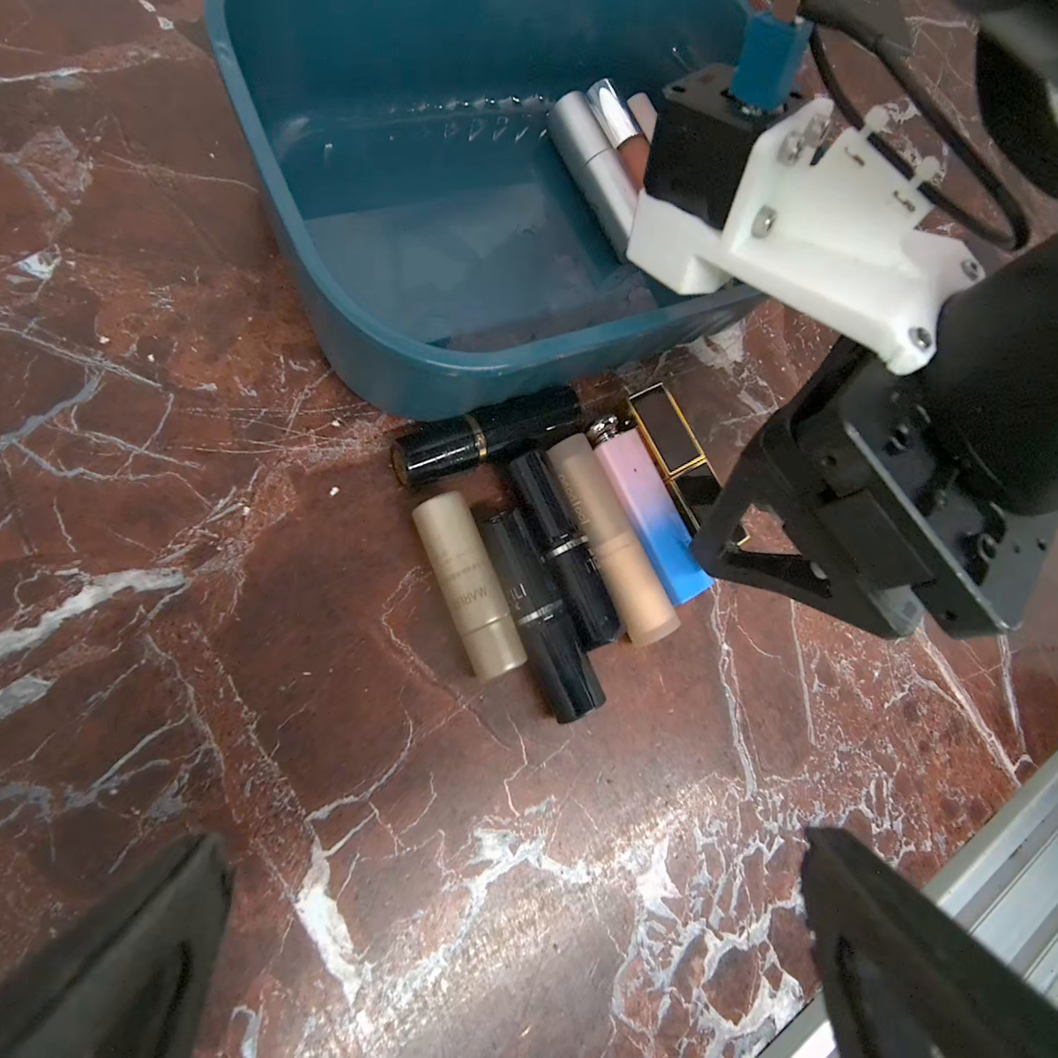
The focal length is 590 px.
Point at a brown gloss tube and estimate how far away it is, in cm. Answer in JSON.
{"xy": [622, 563], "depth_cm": 23.6}
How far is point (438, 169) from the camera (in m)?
0.272
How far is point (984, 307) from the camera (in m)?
0.136
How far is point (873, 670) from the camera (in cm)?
28.5
